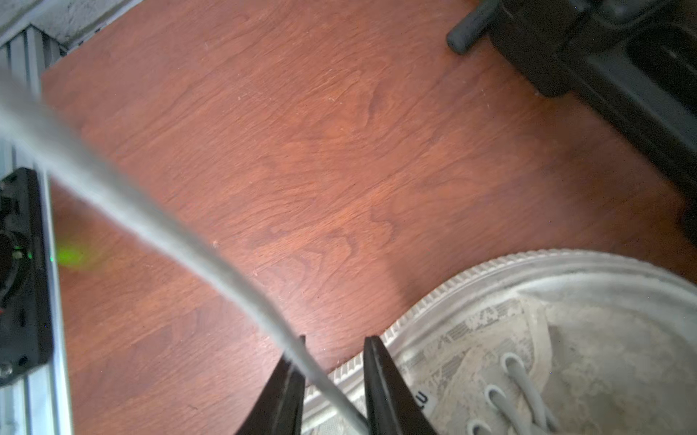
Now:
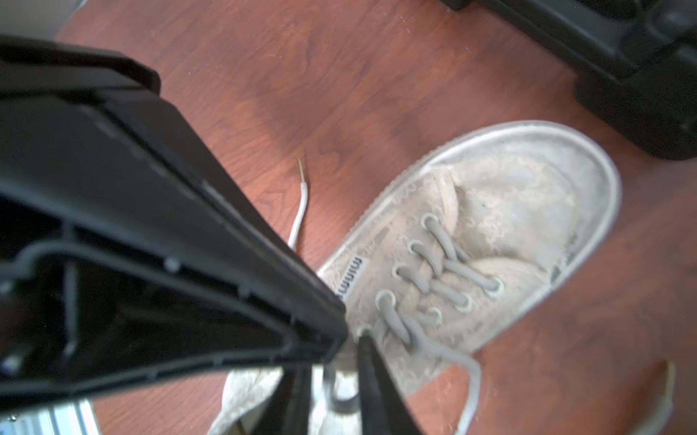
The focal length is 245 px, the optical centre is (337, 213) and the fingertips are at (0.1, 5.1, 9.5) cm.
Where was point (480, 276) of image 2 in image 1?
out of view
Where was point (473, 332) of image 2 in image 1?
out of view
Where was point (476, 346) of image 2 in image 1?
out of view
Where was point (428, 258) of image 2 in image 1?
[515, 423]
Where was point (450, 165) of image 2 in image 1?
[545, 300]
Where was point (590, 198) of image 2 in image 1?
out of view
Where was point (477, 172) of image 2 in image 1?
[579, 318]
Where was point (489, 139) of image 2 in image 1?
[598, 282]
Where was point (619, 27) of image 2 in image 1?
out of view
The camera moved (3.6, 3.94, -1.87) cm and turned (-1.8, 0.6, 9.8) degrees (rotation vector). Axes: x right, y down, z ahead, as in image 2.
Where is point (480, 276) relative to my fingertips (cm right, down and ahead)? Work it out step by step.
In image 1: out of view, so can't triangulate
Estimated depth ~ 11.4 cm
Right of the camera ~ 6.7 cm
Down from the camera ~ 2.7 cm
From the fingertips = (right, down, depth) - fingertips = (6.7, 2.7, 11.4) - (0.1, 5.1, 9.5) = (6.6, -2.4, 1.9) cm
Between the fingers? no
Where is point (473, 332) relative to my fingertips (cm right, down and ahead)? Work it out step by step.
In image 1: out of view, so can't triangulate
Estimated depth ~ 11.3 cm
Right of the camera ~ 6.3 cm
Down from the camera ~ 5.1 cm
From the fingertips = (right, down, depth) - fingertips = (6.3, 5.1, 11.3) - (0.1, 5.1, 9.5) = (6.2, 0.0, 1.8) cm
Between the fingers? no
